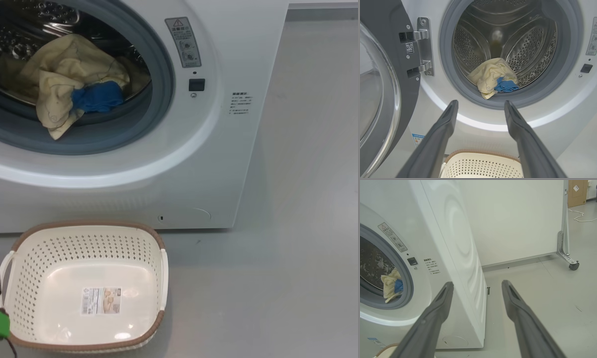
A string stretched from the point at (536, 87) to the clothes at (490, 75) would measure 5.4 inches.
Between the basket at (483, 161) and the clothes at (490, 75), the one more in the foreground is the clothes.
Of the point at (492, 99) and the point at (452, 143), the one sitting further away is the point at (452, 143).
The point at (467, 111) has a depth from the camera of 15.0 inches.
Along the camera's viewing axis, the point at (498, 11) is 20.1 inches out.
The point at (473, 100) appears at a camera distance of 13.9 inches.
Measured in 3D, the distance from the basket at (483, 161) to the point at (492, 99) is 9.3 inches.
